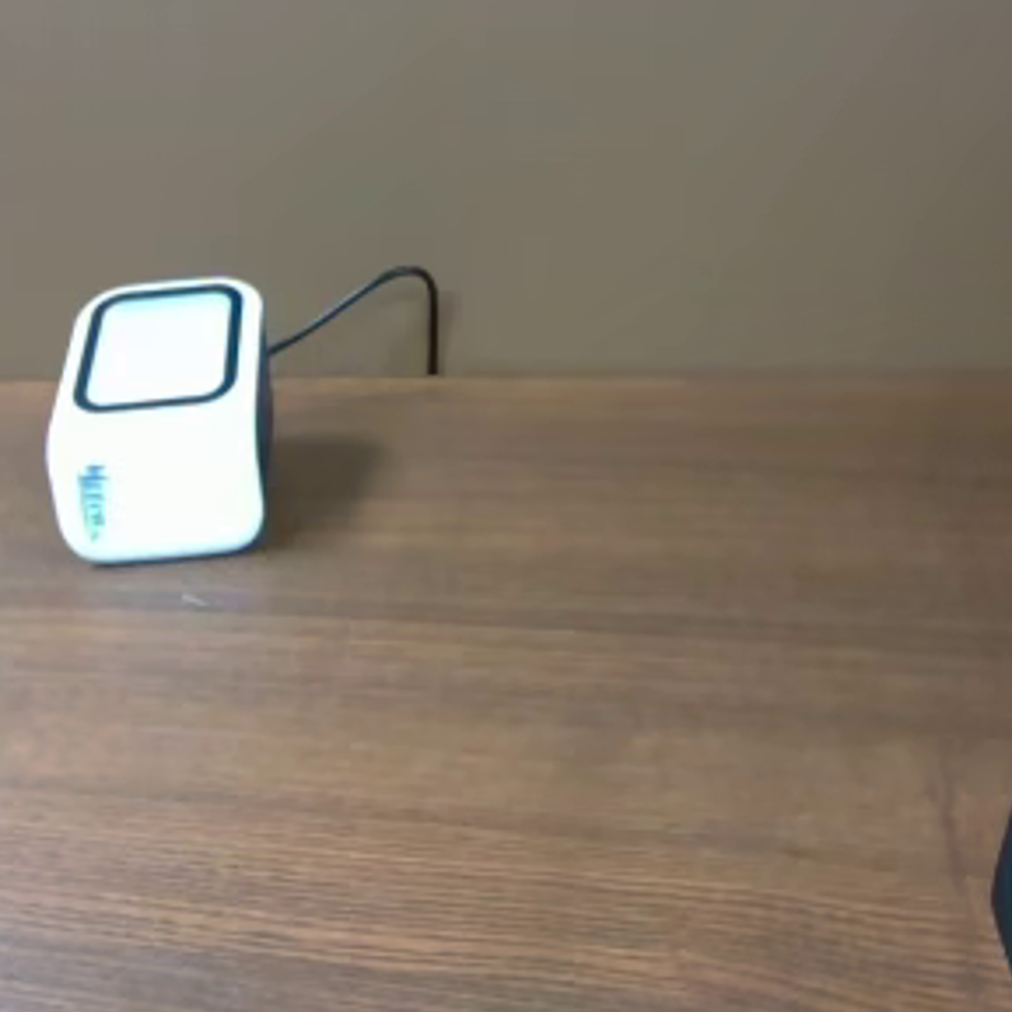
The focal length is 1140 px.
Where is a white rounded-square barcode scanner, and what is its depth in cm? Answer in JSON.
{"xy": [162, 414], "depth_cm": 48.4}
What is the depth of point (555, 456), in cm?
55.3
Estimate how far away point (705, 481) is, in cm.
52.0
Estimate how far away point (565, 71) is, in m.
0.564
